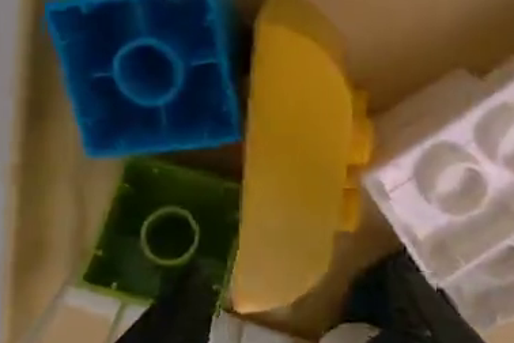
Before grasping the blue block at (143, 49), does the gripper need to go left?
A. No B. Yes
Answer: B
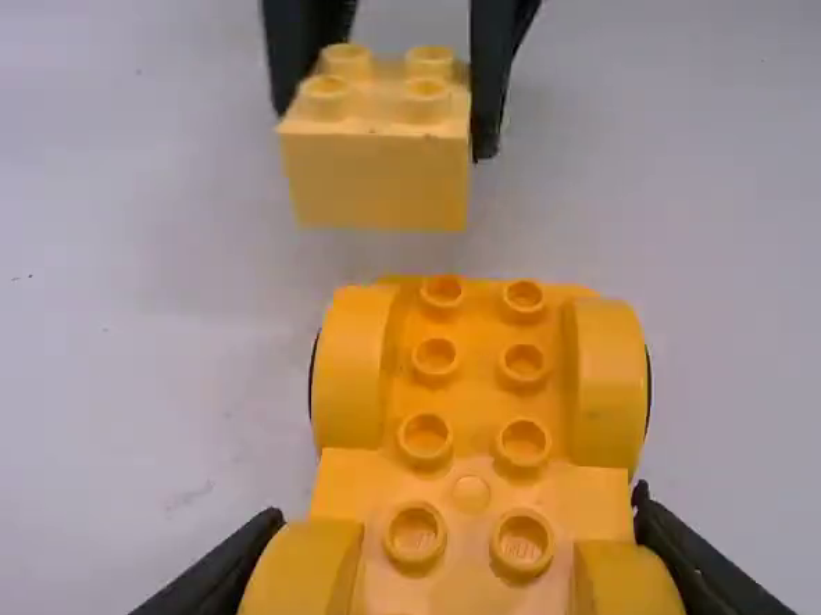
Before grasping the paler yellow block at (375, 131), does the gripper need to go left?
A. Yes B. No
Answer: A
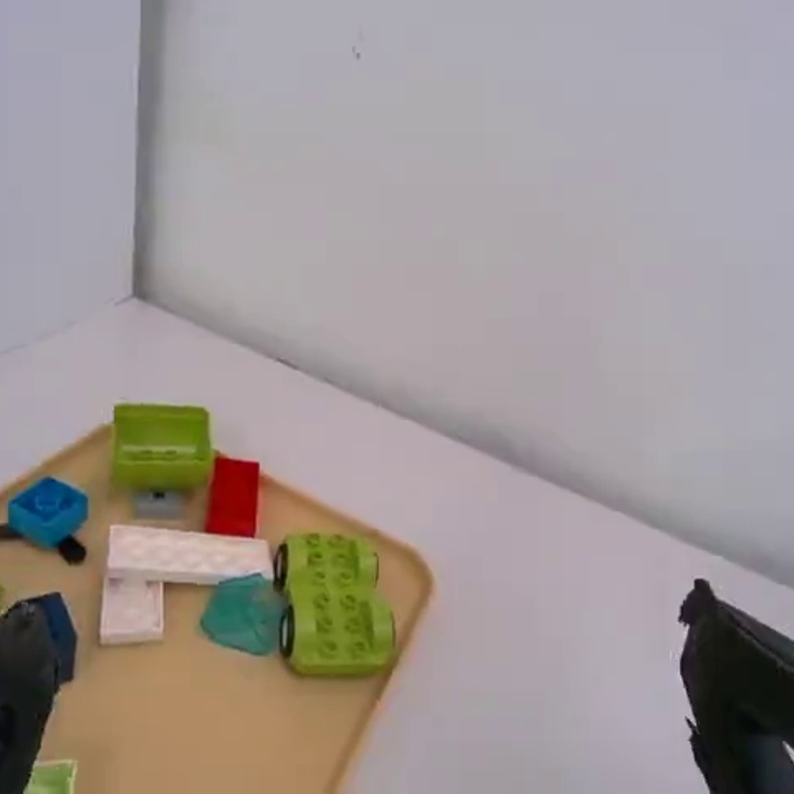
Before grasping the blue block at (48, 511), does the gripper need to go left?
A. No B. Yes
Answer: B
